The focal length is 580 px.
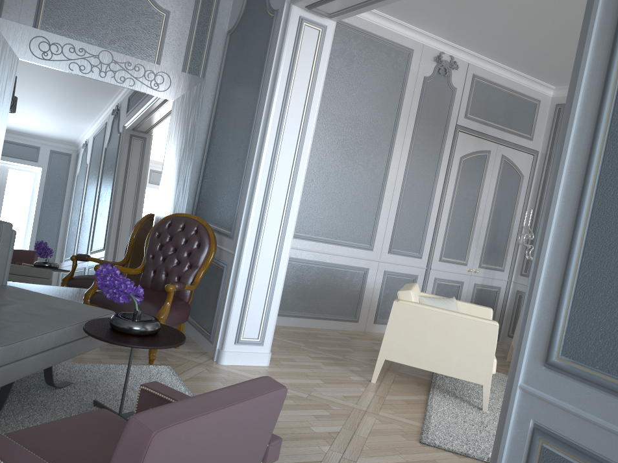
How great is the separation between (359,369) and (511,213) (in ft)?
9.63

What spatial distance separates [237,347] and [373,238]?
6.70 ft

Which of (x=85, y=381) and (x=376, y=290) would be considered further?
(x=376, y=290)

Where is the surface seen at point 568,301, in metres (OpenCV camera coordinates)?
(0.70, 0.19, 1.56)

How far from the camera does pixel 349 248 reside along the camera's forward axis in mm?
5067

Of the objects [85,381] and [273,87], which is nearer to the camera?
[85,381]

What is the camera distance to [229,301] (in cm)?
349

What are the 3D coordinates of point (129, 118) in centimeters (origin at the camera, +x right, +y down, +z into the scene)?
(-122, -77, 390)

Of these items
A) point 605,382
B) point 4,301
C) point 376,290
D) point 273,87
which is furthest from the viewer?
point 376,290

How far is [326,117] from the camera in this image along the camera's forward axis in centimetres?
477

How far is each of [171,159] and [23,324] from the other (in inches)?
78.2

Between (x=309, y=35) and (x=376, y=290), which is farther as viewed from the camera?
(x=376, y=290)

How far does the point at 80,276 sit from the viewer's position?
3.77 meters

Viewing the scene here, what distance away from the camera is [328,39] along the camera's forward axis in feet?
11.6

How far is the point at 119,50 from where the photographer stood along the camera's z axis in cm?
388

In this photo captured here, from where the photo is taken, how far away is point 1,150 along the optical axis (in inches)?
138

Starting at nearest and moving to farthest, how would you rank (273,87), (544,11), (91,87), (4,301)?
(4,301) → (273,87) → (91,87) → (544,11)

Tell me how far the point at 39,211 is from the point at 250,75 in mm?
1594

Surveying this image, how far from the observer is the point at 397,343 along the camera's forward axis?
12.1ft

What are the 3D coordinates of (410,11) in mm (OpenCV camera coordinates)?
(828, -1791, 4645)

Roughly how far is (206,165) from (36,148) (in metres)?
1.12

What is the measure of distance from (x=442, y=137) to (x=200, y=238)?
281 cm

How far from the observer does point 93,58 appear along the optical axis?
3.76m
